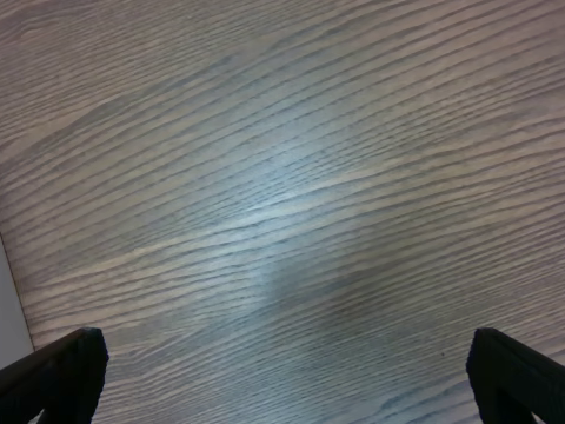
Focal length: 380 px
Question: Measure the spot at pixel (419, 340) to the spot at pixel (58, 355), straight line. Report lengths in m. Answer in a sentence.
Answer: A string stretched from the spot at pixel (419, 340) to the spot at pixel (58, 355) would measure 0.257 meters.

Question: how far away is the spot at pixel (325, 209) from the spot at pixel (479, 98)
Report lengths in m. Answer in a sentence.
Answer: Measured in 3D, the distance from the spot at pixel (479, 98) to the spot at pixel (325, 209) is 0.142 meters.

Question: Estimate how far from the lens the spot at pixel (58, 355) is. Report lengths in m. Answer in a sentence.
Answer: The spot at pixel (58, 355) sits 0.078 meters from the camera.

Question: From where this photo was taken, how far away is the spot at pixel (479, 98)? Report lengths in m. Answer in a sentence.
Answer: The distance from the camera to the spot at pixel (479, 98) is 0.284 meters.

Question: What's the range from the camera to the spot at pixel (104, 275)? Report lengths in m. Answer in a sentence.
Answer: The depth of the spot at pixel (104, 275) is 0.298 meters.

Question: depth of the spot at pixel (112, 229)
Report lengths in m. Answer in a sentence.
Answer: Measured from the camera, the spot at pixel (112, 229) is 0.299 meters away.

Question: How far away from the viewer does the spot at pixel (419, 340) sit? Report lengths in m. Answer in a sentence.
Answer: The distance from the camera to the spot at pixel (419, 340) is 0.279 meters.

